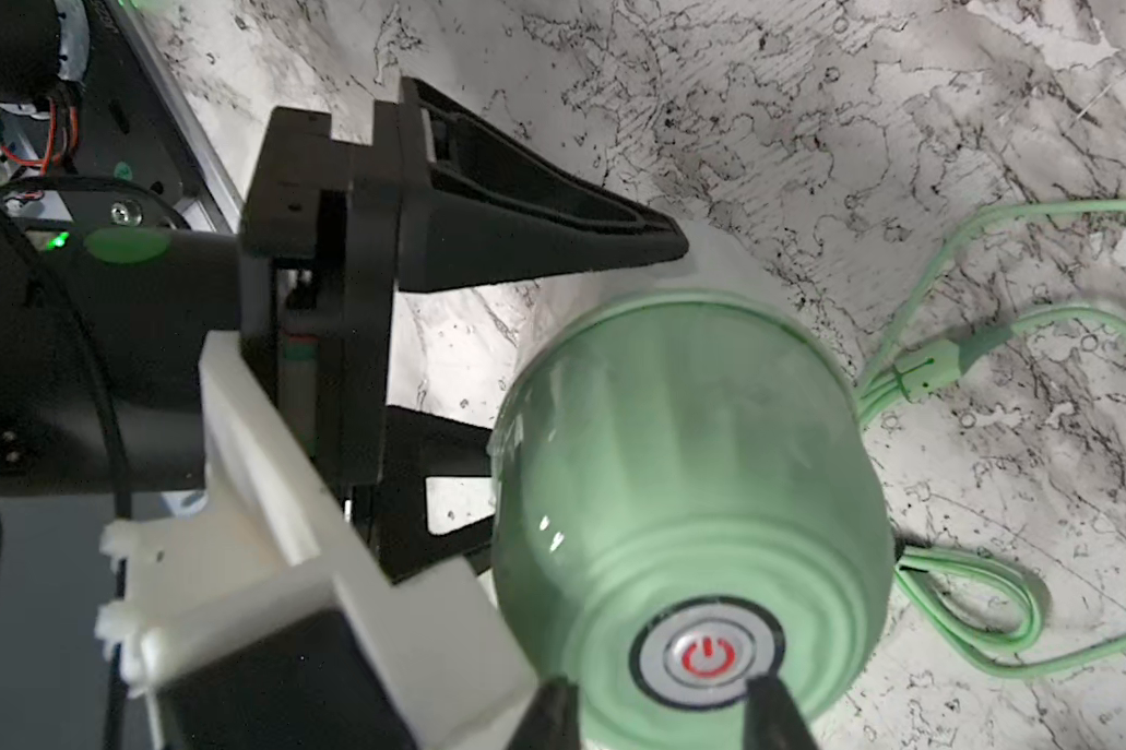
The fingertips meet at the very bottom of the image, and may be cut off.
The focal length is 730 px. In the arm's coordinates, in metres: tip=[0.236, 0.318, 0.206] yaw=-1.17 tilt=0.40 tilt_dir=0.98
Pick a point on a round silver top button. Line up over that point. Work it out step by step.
Round silver top button: at (707, 655)
Where the gripper would land: (710, 598)
Offset right in the picture ≈ -0.001 m
Offset up in the picture ≈ -0.014 m
Picture right, in the arm's axes = (cos(yaw), sin(yaw)) = (cos(-1.17), sin(-1.17)) = (0.390, -0.921)
Picture up, in the arm's axes = (-sin(yaw), cos(yaw)) = (0.921, 0.390)
Move = offset right * picture right + offset up * picture up = -0.001 * (0.390, -0.921) + (-0.014) * (0.921, 0.390) = (-0.013, -0.005) m
New position = tip + move = (0.236, 0.318) + (-0.013, -0.005) = (0.223, 0.313) m
Distance to move = sqrt((-0.013)^2 + (-0.005)^2) = 0.014 m
Lined up before moving (within 0.02 m)? 0.014 < 0.02, so yes
